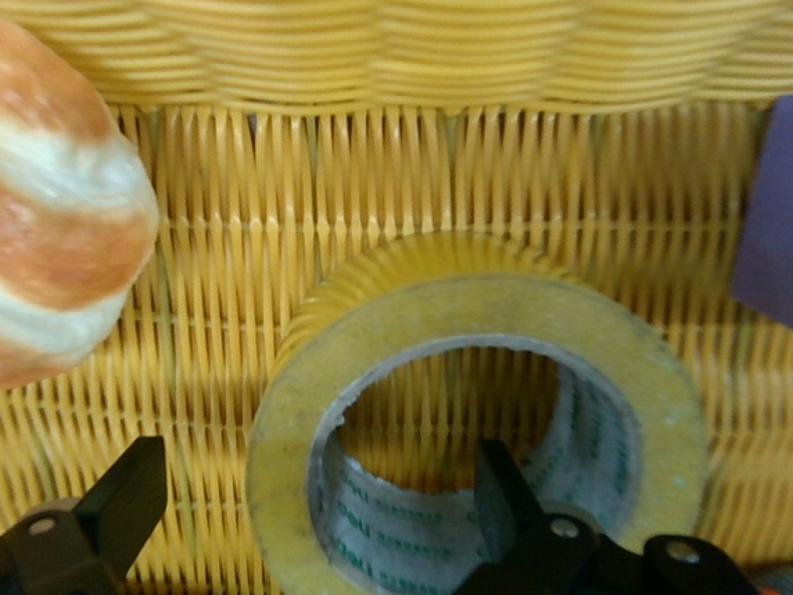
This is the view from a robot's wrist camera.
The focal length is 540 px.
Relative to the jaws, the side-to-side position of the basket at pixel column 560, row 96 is 6.7 centimetres right.
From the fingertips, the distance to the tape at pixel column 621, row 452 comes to 8.5 centimetres.
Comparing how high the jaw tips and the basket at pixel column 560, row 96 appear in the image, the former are lower.
